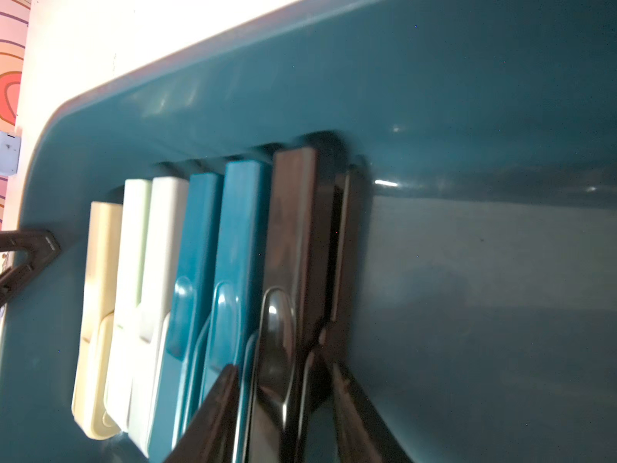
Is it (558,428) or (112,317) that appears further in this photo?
(112,317)

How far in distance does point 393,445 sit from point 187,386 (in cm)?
9.0

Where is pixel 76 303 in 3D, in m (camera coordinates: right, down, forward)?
(-0.157, 0.045, 0.161)

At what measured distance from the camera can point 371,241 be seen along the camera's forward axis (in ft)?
0.396

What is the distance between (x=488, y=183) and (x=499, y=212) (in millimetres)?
10

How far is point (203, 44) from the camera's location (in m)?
0.074

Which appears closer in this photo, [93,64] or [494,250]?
[494,250]

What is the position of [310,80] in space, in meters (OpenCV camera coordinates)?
(0.000, -0.040, 0.074)

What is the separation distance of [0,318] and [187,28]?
218 mm

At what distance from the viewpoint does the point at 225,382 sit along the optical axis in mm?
79

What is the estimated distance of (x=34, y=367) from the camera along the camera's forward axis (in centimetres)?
14.6

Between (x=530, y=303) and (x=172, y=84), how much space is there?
5.55 inches

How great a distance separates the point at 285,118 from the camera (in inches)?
3.59

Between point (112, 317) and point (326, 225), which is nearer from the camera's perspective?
point (326, 225)

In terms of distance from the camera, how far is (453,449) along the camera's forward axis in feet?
0.338

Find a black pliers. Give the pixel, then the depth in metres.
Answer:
[290, 249], 0.094 metres

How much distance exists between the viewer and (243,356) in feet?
0.327

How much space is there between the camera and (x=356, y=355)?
0.394ft
